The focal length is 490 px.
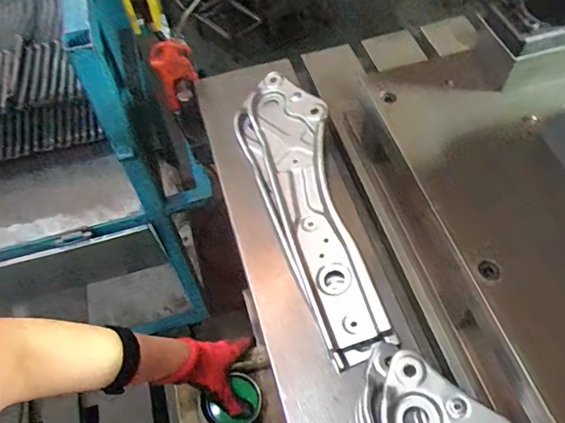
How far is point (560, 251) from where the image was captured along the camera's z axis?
23.12 inches

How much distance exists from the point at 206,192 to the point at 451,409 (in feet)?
2.26

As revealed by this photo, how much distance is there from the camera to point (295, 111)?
74.2 cm

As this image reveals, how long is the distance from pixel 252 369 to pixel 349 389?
0.570 feet

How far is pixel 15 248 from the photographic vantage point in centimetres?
98.5

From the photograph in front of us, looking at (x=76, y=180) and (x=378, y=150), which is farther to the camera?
(x=76, y=180)

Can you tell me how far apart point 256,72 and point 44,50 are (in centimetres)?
43.1

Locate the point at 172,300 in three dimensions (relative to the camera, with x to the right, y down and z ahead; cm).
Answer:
(-34.3, 27.7, 152.6)

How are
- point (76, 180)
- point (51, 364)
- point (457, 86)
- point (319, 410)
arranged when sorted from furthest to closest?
point (76, 180), point (457, 86), point (319, 410), point (51, 364)

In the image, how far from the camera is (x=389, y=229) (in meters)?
0.71

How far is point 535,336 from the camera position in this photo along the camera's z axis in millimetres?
620

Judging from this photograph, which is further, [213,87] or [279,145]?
[213,87]

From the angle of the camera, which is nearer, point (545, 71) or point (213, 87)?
point (545, 71)

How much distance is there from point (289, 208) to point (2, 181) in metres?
0.76

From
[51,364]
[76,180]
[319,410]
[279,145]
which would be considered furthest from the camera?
[76,180]

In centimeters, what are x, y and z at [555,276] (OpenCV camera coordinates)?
(33.3, 8.0, 59.7)

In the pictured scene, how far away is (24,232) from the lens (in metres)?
0.99

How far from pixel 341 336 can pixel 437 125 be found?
0.28 m

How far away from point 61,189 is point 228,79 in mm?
495

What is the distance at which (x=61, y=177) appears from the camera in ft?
3.60

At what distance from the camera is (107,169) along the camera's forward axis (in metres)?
1.09

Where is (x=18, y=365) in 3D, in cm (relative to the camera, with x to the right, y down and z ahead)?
(-24.3, 14.2, 45.0)

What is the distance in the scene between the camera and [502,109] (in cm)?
60.7
